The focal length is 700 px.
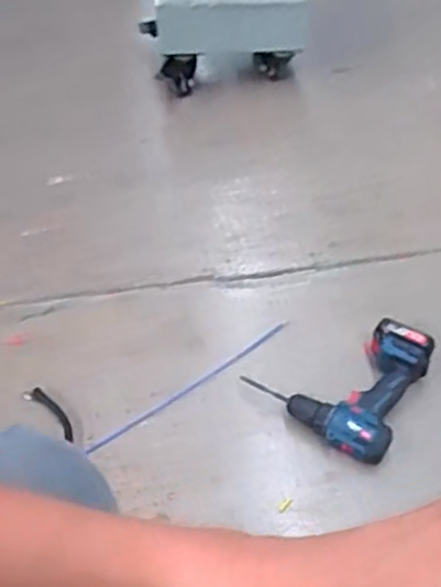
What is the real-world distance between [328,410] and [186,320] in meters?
0.30

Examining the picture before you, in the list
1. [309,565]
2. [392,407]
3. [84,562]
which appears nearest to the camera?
[309,565]

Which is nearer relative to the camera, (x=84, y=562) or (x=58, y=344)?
(x=84, y=562)

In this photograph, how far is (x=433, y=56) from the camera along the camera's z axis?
1.60 m

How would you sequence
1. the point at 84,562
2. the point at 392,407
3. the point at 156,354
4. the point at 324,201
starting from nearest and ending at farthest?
the point at 84,562
the point at 392,407
the point at 156,354
the point at 324,201

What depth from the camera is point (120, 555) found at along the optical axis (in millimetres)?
266

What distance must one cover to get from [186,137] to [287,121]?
0.728 ft

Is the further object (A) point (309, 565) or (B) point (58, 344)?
(B) point (58, 344)

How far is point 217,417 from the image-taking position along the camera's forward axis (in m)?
1.03

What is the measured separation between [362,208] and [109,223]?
1.532ft

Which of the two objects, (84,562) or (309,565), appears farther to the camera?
(84,562)

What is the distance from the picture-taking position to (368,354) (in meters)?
1.06

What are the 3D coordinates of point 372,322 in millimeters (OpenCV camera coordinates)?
(242, 47, 1100)

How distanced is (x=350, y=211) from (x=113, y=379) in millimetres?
538

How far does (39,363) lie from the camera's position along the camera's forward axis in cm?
111.8

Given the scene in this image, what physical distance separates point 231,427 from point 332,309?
0.26m

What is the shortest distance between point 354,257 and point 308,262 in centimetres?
8.4

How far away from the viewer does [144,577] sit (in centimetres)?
25.7

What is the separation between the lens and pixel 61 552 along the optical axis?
0.896 ft

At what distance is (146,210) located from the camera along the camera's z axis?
51.55 inches

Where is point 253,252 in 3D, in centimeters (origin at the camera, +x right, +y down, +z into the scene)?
(6.0, -7.0, 125.2)

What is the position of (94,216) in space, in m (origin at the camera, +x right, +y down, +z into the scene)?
(-0.229, -0.138, 1.348)

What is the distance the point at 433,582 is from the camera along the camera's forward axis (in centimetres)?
22.0
